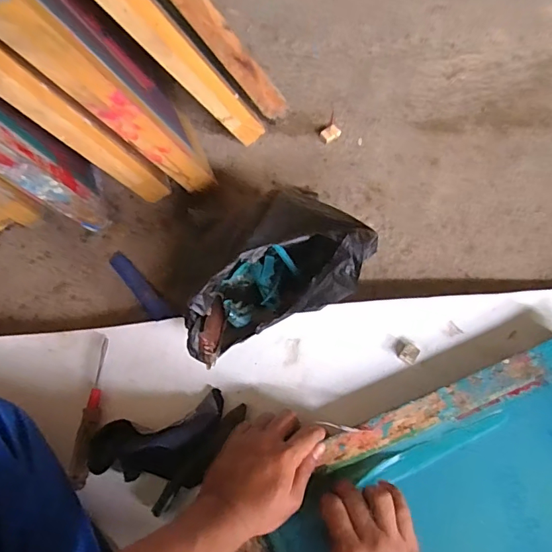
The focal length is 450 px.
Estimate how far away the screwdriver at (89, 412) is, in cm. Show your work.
Edge pixels: (107, 338), (72, 486)
Real size across the view ≈ 18.5 cm
Size in pixels = √((107 - 72)² + (486 - 338)²) = 152 px
Depth = focal length · real size / size in pixels = 450 · 18.5 / 152 = 54.8 cm
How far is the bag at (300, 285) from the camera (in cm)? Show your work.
Edge pixels: (336, 208), (208, 368)
Real size across the view ≈ 23.4 cm
Size in pixels = √((336 - 208)² + (368 - 208)²) = 205 px
Depth = focal length · real size / size in pixels = 450 · 23.4 / 205 = 51.4 cm
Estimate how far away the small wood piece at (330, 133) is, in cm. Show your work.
Edge pixels: (322, 139), (338, 128)
Real size across the view ≈ 3.2 cm
Size in pixels = √((338 - 322)² + (139 - 128)²) = 19 px
Depth = focal length · real size / size in pixels = 450 · 3.2 / 19 = 75.8 cm
